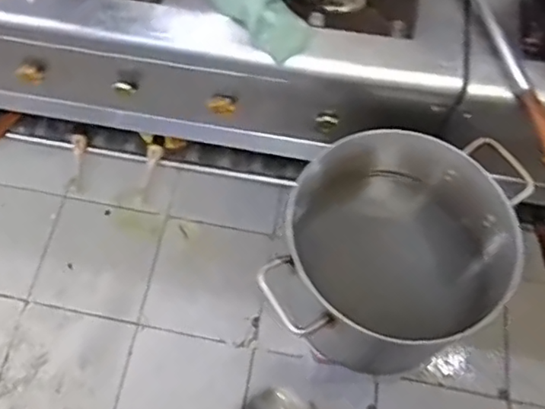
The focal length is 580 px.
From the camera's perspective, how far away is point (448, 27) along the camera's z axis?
0.93 m

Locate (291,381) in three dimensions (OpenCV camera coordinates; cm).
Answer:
(4.0, 43.0, 149.3)

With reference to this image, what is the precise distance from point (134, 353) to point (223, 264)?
0.33 metres

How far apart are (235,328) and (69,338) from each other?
0.43m

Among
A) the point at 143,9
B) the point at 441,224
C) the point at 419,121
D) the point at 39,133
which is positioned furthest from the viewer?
the point at 39,133

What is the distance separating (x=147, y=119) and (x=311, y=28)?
1.323ft

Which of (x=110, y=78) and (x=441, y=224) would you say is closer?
(x=110, y=78)

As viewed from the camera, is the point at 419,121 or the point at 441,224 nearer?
the point at 419,121

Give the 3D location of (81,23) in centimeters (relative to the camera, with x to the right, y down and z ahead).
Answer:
(-31.6, -29.9, 91.0)

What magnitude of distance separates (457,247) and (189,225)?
27.73 inches

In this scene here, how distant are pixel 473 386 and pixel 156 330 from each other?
0.80 meters

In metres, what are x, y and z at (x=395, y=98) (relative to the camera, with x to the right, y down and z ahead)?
(0.199, -0.176, 0.957)

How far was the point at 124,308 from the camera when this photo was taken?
5.060 feet

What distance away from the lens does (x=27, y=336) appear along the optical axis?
149.4 cm

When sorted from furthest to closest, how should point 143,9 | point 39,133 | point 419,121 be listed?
1. point 39,133
2. point 419,121
3. point 143,9

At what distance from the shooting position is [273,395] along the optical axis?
983 mm

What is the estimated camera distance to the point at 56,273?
5.122ft

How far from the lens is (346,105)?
1.00 meters

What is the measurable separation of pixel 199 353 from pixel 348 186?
0.65 metres

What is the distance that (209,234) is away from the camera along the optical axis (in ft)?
5.39

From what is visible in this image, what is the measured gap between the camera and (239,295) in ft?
5.26

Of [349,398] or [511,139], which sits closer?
[511,139]

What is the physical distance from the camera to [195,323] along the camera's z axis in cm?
153.8
